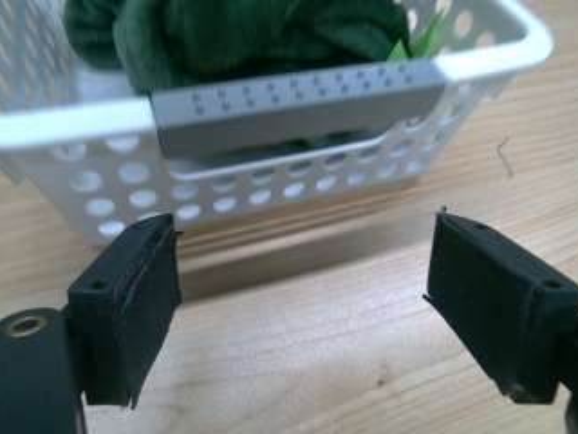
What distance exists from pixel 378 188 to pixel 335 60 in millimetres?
63

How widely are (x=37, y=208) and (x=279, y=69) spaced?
0.118m

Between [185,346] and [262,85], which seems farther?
[185,346]

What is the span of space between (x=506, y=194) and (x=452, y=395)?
104 millimetres

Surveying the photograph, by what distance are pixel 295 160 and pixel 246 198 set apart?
0.085ft

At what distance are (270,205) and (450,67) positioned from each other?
0.083 meters

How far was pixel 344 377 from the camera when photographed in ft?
0.460

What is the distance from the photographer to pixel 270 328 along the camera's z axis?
14.7 cm

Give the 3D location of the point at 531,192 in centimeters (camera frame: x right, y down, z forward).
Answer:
(11.9, -1.2, 20.0)

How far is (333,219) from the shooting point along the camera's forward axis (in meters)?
0.177

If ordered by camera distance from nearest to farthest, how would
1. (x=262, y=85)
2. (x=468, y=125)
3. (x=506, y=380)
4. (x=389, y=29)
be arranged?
(x=506, y=380)
(x=262, y=85)
(x=389, y=29)
(x=468, y=125)

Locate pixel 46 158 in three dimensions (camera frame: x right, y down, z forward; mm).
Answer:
(-63, -15, 97)

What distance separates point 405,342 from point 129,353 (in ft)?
0.364

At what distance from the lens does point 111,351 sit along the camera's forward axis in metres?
0.066

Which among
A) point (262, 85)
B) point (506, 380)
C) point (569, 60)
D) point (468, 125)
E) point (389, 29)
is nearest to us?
point (506, 380)

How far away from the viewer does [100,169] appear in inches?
4.24

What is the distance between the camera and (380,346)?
0.148 meters

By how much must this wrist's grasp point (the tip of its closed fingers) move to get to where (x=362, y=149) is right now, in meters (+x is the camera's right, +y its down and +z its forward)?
(0.025, -0.033, 0.033)

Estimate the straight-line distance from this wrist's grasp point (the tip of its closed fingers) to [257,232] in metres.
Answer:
0.057

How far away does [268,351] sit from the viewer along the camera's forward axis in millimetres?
142

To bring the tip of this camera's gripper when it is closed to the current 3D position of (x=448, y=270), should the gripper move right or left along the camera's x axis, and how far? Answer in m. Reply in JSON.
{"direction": "right", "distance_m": 0.036}

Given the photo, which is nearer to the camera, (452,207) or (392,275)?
(392,275)

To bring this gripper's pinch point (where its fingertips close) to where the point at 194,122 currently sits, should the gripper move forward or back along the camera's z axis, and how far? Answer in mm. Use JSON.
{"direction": "back", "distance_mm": 20}

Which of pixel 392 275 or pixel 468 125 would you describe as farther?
pixel 468 125

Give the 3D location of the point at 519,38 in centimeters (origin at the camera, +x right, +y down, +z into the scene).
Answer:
(7.6, -5.9, 13.4)

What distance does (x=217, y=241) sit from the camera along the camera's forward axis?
16.4 centimetres

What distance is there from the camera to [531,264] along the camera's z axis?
0.076 metres
